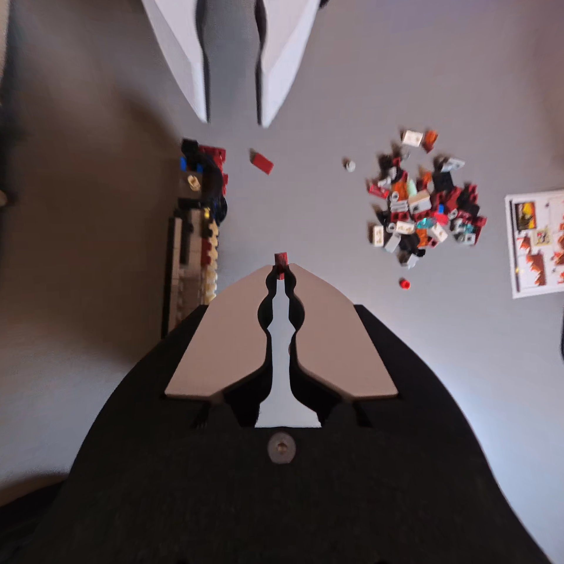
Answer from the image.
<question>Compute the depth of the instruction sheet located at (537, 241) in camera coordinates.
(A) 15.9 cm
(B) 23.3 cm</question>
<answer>B</answer>
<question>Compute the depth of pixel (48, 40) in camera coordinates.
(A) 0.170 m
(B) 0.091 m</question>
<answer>A</answer>
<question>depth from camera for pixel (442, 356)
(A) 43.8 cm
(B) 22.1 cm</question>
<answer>B</answer>
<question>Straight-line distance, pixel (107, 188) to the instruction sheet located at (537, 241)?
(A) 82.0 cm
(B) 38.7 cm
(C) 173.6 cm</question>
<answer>B</answer>
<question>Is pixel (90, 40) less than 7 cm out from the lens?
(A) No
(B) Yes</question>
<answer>A</answer>
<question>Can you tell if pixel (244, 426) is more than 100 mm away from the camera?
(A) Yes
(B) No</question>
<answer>A</answer>
